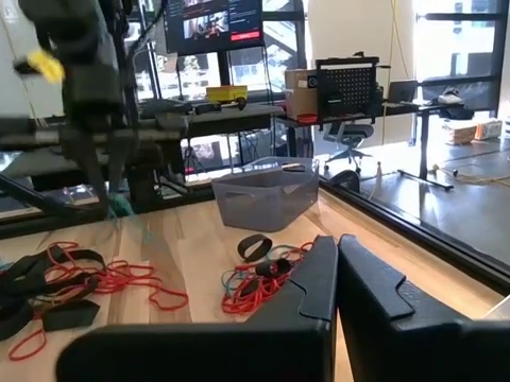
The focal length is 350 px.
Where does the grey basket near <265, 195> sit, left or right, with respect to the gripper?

left

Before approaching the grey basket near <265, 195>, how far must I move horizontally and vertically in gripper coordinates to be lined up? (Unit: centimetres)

left: 7.7, down: 14.2

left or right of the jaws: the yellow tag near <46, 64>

left

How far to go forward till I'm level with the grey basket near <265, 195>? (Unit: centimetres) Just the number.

41.6

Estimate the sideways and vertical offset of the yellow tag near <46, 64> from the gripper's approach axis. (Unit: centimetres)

left: 26.8, up: 5.6

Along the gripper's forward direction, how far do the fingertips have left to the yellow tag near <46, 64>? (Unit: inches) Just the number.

10.3

